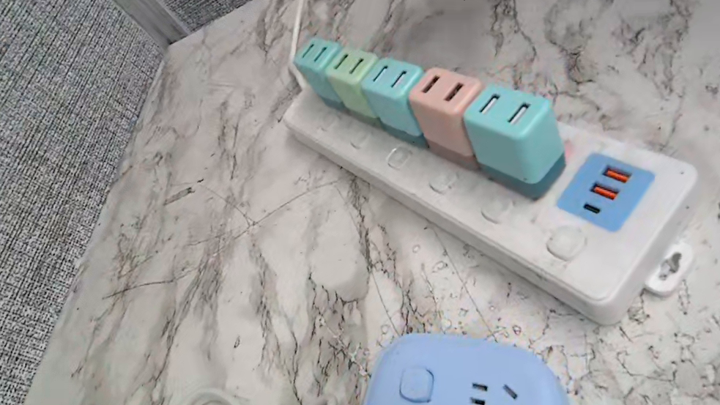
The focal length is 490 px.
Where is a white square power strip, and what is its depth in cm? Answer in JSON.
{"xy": [587, 264], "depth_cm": 22.7}
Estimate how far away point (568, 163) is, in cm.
25.5
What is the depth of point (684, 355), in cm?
21.6
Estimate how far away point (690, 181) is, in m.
0.222
